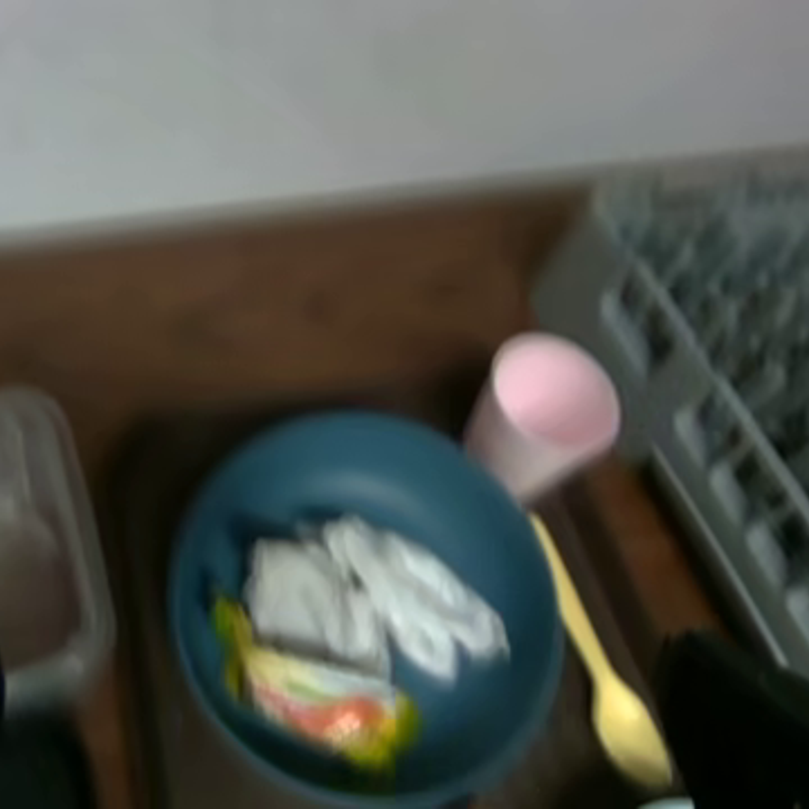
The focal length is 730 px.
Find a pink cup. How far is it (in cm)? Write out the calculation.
Position in the image: (535, 392)
Opposite edges: (485, 466), (592, 360)
Apparent span = √((592 − 485)² + (466 − 360)²) = 151 px
Actual span ≈ 8.9 cm
Distance from the camera = focal length × actual span ÷ apparent span = 730 × 8.9 ÷ 151 = 43.0 cm
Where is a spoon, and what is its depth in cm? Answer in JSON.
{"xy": [625, 729], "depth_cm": 39.8}
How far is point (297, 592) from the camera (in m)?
0.37
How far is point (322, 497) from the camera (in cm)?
44.1
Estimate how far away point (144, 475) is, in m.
0.44
